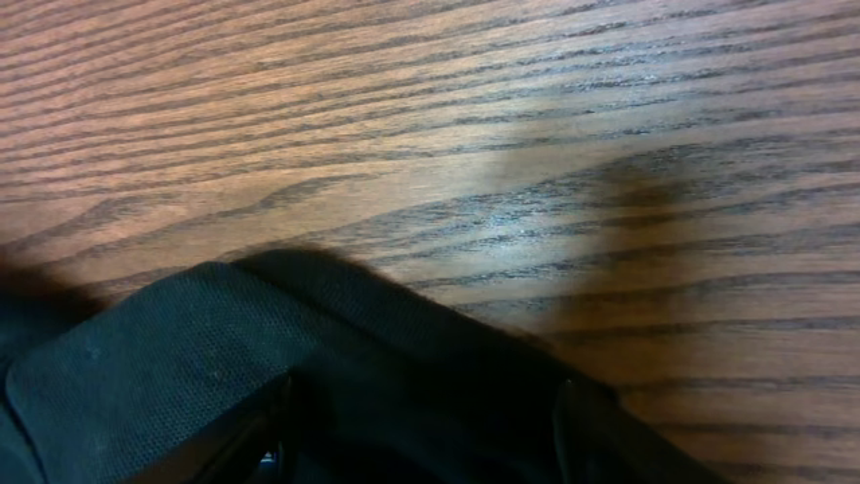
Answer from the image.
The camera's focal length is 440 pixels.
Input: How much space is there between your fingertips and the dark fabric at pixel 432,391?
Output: 4 millimeters, roughly.
